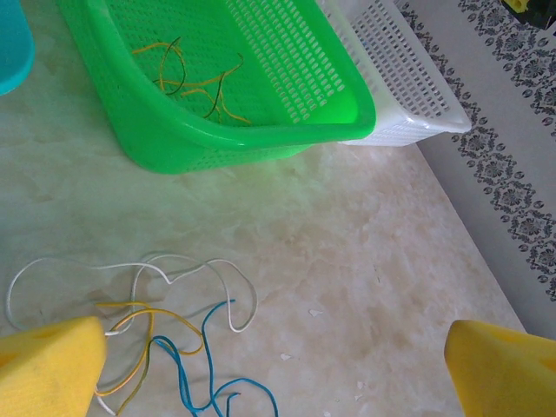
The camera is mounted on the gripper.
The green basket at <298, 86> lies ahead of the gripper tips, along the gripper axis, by 339 mm.
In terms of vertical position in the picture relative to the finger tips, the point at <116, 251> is further up.
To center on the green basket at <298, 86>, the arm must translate right.
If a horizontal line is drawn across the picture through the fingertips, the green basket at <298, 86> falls above it.
